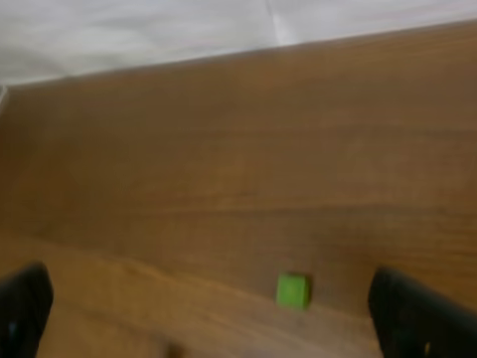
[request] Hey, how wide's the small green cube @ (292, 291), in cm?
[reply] 3.1 cm
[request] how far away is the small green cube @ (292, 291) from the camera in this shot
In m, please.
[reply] 0.332 m
